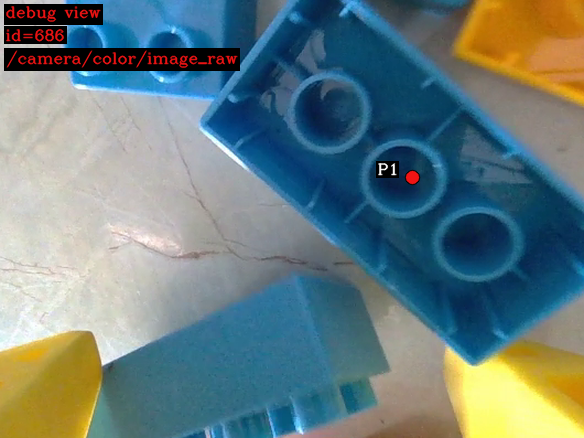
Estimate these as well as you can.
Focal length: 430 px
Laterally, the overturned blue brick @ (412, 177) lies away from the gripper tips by 2.6cm right.
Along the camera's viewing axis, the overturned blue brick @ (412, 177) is 8.1cm out.
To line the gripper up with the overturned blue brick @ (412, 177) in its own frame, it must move 3.9cm up.
